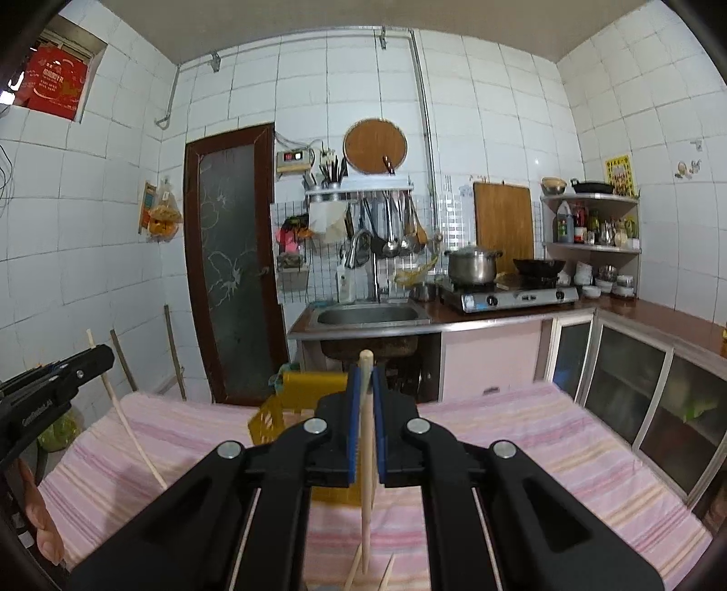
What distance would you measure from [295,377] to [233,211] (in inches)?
60.00

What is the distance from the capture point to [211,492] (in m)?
0.045

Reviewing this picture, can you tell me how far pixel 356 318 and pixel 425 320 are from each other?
1.016 feet

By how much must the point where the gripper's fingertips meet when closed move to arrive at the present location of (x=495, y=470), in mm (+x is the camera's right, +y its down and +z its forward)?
(32, 6, -75)

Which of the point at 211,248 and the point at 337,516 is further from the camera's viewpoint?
the point at 211,248

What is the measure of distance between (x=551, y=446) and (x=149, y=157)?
92.09 inches

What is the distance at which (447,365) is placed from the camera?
1.132 m

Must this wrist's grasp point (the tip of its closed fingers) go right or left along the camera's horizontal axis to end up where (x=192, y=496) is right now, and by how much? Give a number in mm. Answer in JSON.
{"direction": "left", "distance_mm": 41}

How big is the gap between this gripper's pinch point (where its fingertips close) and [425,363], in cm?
120.8

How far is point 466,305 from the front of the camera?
1.137 m

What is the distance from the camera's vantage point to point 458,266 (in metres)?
1.269

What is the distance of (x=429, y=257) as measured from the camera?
1580 mm

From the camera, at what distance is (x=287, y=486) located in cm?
5.0

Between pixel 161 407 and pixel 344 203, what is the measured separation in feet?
4.169

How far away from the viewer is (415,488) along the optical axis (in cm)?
32.0

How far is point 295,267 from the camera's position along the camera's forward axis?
143.7 cm

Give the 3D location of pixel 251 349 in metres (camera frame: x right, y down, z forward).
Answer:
(-0.743, 0.332, 1.722)

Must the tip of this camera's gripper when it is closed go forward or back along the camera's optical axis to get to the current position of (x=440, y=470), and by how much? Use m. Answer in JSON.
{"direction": "back", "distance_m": 0.073}

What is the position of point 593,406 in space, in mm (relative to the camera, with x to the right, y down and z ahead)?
(1281, 599, 1086)

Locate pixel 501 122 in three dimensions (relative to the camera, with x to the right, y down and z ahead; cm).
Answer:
(93.4, -120.2, 145.9)

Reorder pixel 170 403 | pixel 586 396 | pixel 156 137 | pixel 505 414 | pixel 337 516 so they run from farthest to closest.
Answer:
pixel 156 137
pixel 586 396
pixel 170 403
pixel 505 414
pixel 337 516

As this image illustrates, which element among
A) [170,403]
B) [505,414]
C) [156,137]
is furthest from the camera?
[156,137]

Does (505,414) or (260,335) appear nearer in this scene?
(505,414)

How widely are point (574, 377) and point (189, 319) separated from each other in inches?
95.26

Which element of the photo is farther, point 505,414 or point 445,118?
point 445,118

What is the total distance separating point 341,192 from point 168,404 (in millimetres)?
1294

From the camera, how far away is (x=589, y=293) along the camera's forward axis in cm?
130.3
